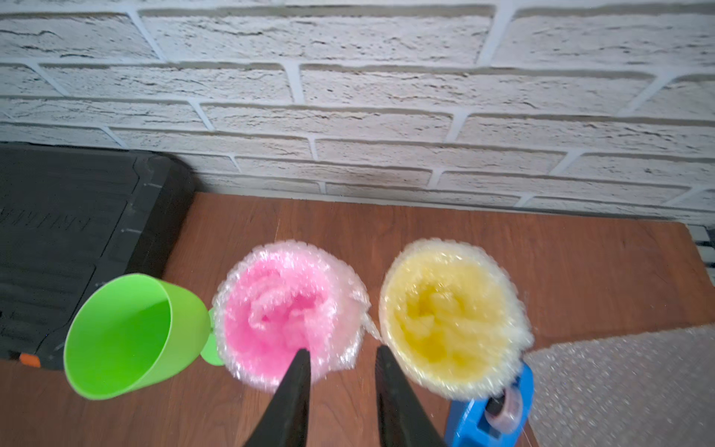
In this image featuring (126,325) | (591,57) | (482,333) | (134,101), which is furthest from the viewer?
(134,101)

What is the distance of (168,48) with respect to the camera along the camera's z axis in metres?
0.248

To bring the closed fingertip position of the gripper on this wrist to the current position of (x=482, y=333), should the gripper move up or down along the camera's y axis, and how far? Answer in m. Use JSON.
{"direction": "down", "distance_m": 0.023}

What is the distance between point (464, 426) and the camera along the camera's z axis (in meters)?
0.262

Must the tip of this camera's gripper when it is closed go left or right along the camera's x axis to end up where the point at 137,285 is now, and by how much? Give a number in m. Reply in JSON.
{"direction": "left", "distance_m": 0.188}

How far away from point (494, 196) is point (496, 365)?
28.2 centimetres

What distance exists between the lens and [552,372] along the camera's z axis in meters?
0.303

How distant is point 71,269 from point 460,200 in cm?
54.4

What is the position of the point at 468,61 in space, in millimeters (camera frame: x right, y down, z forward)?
(106, -130, 219)

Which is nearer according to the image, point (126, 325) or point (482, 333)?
point (482, 333)

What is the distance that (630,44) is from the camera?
0.636 ft

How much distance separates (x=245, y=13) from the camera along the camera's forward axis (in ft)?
0.695

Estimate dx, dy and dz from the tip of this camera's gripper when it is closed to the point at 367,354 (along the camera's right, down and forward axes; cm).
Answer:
(2.6, 11.1, 22.9)

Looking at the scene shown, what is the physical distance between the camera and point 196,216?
42.2 cm

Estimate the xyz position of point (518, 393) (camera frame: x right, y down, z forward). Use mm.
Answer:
(174, 163, 253)

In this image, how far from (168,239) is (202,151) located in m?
0.137

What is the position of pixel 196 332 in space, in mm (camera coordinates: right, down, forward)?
(-140, 98, 233)

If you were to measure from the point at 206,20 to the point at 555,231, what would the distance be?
48.9 cm

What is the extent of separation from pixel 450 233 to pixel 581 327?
0.190m

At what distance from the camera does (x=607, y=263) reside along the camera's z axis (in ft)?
1.135

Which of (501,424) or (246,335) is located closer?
(246,335)

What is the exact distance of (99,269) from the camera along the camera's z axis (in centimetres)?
31.6

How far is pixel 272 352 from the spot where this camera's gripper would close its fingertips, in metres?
0.110

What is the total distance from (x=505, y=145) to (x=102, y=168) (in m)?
0.572

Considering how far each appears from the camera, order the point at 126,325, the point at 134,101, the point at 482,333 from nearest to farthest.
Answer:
the point at 482,333 < the point at 126,325 < the point at 134,101

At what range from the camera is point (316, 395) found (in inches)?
12.25

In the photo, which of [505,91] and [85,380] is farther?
[505,91]
